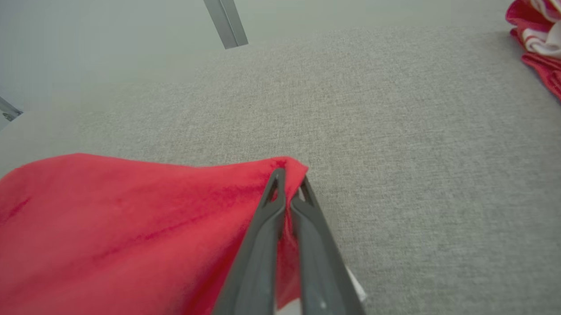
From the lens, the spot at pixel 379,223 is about 12.0 cm away.
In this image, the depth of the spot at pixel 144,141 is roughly 21.1 cm.
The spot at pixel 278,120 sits 18.3 cm from the camera.
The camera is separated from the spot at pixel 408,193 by 12.5 cm.
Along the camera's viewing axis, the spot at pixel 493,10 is 22.3 cm out.
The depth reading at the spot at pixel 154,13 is 56.0 cm.
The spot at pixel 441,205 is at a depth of 11.8 cm.
